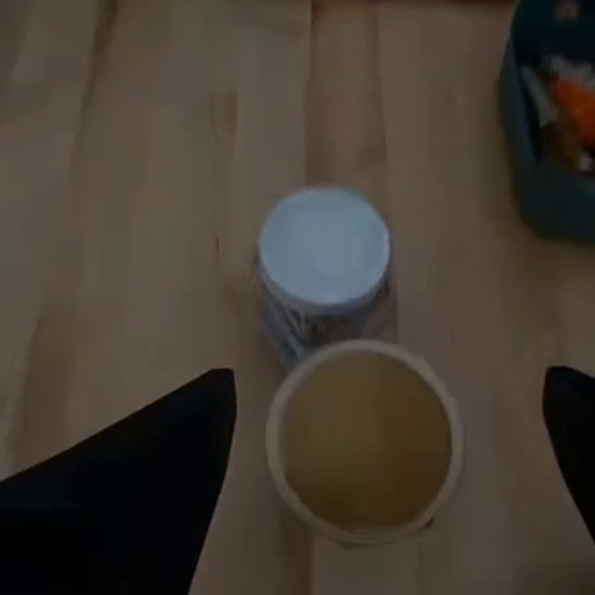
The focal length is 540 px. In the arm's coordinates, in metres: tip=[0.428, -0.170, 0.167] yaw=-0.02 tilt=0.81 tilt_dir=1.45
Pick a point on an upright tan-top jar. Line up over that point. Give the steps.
Upright tan-top jar: at (362, 438)
Where the gripper would land: (360, 447)
Gap right in the picture ≈ 0.001 m
Gap up in the picture ≈ 0.002 m
Picture right, in the arm's axes = (cos(yaw), sin(yaw)) = (cos(-0.02), sin(-0.02)) = (1.000, -0.020)
Picture up, in the arm's axes = (-sin(yaw), cos(yaw)) = (0.020, 1.000)
Move = gap right * picture right + gap up * picture up = 0.001 * (1.000, -0.020) + 0.002 * (0.020, 1.000) = (0.001, 0.002) m
New position = tip + move = (0.428, -0.170) + (0.001, 0.002) = (0.429, -0.168) m
Length of the move = sqrt(0.001^2 + 0.002^2) = 0.002 m
Lined up before moving (within 0.02 m)? 0.002 < 0.02, so yes
